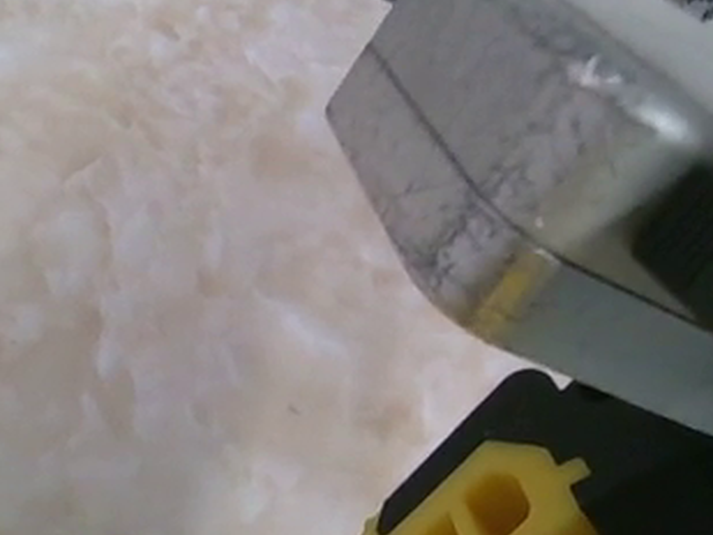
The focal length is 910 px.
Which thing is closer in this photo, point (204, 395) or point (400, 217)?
point (400, 217)

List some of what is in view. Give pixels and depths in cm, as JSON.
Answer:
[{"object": "grey block", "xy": [522, 194], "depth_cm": 7.1}]

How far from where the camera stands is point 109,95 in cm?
38.0

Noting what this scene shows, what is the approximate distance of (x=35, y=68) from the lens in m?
0.371

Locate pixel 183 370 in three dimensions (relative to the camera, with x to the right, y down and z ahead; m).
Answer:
(-0.061, 0.036, 0.313)

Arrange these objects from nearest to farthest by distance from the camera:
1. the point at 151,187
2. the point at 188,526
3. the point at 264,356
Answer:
the point at 188,526 → the point at 264,356 → the point at 151,187

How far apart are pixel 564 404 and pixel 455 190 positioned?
6.9 cm

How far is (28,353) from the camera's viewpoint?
0.949ft

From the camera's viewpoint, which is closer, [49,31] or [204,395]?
[204,395]

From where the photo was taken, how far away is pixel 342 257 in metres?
0.380

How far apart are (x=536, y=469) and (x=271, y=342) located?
0.697ft

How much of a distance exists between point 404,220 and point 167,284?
0.261 meters

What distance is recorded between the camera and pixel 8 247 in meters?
0.310

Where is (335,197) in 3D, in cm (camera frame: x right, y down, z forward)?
(-1.0, -3.1, 40.1)

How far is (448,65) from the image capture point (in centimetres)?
8.4

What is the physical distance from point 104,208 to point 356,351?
111 millimetres

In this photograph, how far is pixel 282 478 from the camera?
304mm

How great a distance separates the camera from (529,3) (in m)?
0.078
